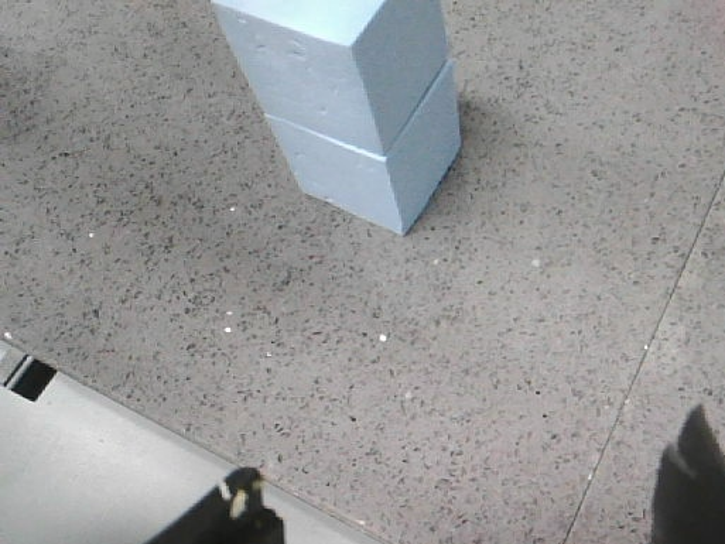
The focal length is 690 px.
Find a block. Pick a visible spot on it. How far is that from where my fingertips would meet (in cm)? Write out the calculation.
Where the fingertips would meet: at (465, 513), depth ~ 11.7 cm
Block: at (344, 69), depth ~ 24.4 cm
Ahead = object depth - fingertip depth = 24.4 - 11.7 = 12.7 cm
Right of the fingertips ~ -3.9 cm
Down from the fingertips ~ -12.0 cm
Distance = sqrt(ahead**2 + right**2 + down**2) = sqrt(12.7**2 + (-3.9)**2 + (-12.0)**2) = 17.9 cm
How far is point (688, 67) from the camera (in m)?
0.366
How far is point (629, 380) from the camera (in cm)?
30.0
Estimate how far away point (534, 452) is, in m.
0.290
